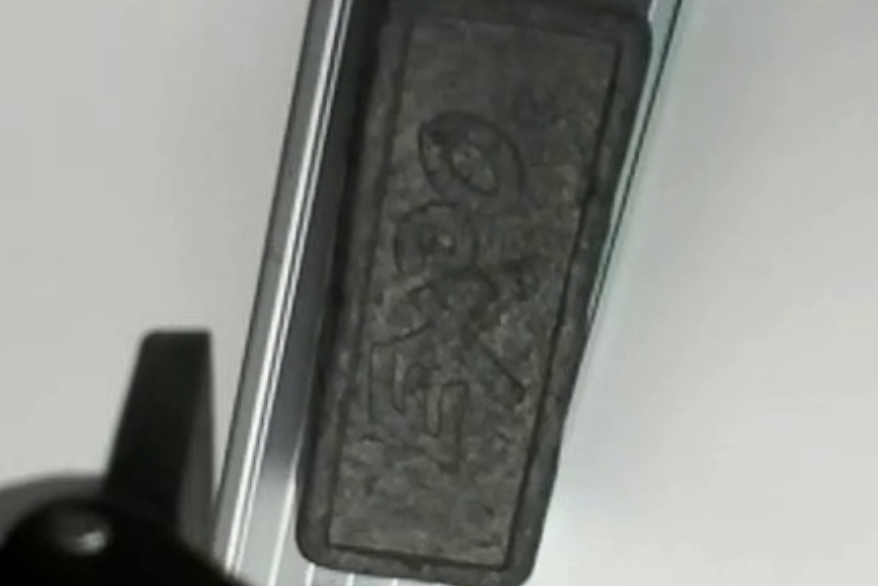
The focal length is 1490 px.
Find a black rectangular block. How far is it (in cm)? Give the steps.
Pixel: (511, 45)
Edge pixels: (341, 252), (594, 287)
Span in pixels = √((594 - 341)² + (287 - 252)²) = 255 px
Real span ≈ 4.8 cm
Depth = focal length × real span / span in pixels = 1490 × 4.8 / 255 = 28.0 cm
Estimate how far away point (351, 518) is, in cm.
29.4
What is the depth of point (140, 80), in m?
0.45
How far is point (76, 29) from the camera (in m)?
0.48
